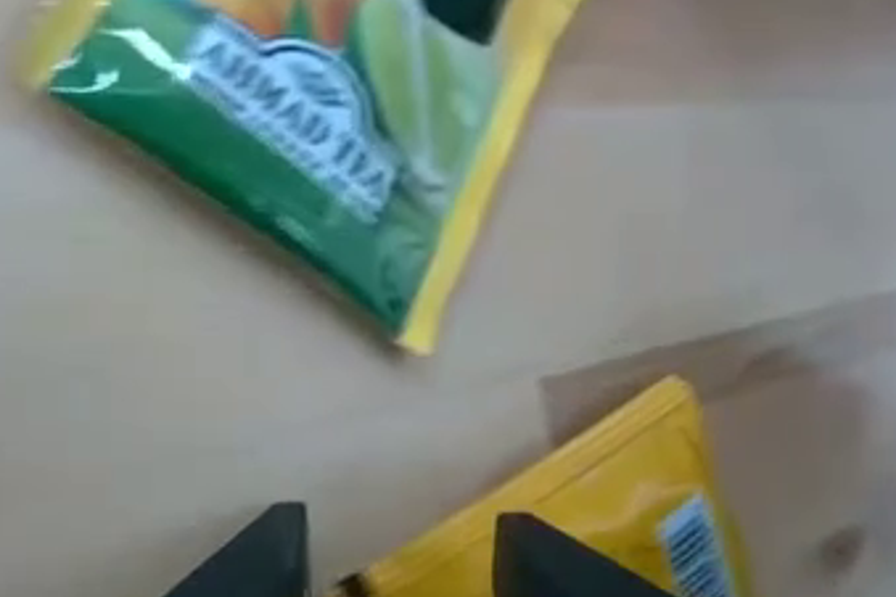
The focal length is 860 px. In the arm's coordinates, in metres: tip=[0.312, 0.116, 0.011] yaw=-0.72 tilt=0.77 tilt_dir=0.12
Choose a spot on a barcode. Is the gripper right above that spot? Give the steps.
Barcode: pixel (688, 534)
Going straight down, the gripper lands at: (394, 546)
Offset right in the image ≈ 0.054 m
Offset up in the image ≈ 0.002 m
Image right, in the arm's axes = (cos(yaw), sin(yaw)) = (cos(-0.72), sin(-0.72)) = (0.752, -0.659)
Image up, in the arm's axes = (-sin(yaw), cos(yaw)) = (0.659, 0.752)
Move = offset right × image right + offset up × image up = 0.054 × (0.752, -0.659) + 0.002 × (0.659, 0.752) = (0.042, -0.034) m
New position = tip + move = (0.312, 0.116) + (0.042, -0.034) = (0.354, 0.082) m
Length of the move = √(0.042² + (-0.034)²) = 0.054 m
Lined up (within 0.02 m)? 0.054 ≥ 0.02, so no
